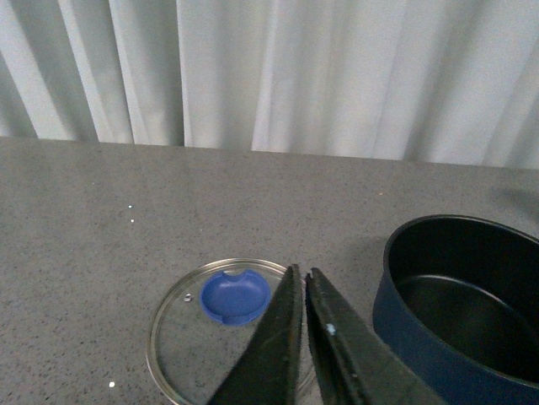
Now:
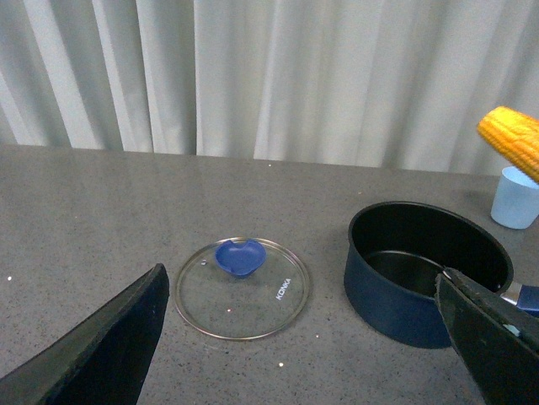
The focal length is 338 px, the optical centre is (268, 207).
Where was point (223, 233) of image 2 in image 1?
[214, 250]
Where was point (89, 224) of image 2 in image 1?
[47, 240]
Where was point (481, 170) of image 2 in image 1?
[520, 159]
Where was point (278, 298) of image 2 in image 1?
hidden
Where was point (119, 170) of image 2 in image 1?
[91, 167]
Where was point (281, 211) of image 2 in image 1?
[287, 219]
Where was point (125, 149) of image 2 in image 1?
[99, 140]
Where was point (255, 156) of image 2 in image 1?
[253, 147]
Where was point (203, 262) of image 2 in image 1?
[187, 298]
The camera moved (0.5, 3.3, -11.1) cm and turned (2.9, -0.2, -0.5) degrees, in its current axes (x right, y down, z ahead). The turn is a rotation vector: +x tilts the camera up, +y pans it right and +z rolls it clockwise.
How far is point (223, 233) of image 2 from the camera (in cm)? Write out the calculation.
Match in image 1: (214, 250)
Lens distortion: small
With the camera's turn undone = (214, 250) rotated by (-2.9, 0.2, 0.5) degrees = (214, 267)
Parallax in y = 267 − 233 = 34 px
Pixels from centre = 267 − 207 = 60 px
Depth = (focal length × move down − pixels from centre × move ahead) / parallax = (338 × 3.3 − 60 × (-11.1)) / 34 = (1115.4 − (-666)) / 34 = 1781.4 / 34 = 52.4 cm
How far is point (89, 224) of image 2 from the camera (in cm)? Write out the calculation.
Match in image 1: (47, 240)
Lens distortion: small
With the camera's turn undone = (47, 240) rotated by (-2.9, 0.2, 0.5) degrees = (47, 255)
Parallax in x = 47 − 89 = -42 px
Pixels from centre = 47 − 268 = -221 px
Depth = (focal length × move right − pixels from centre × move ahead) / parallax = (338 × 0.5 − (-221) × (-11.1)) / (-42) = (169 − 2453.1) / (-42) = -2284.1 / (-42) = 54.4 cm
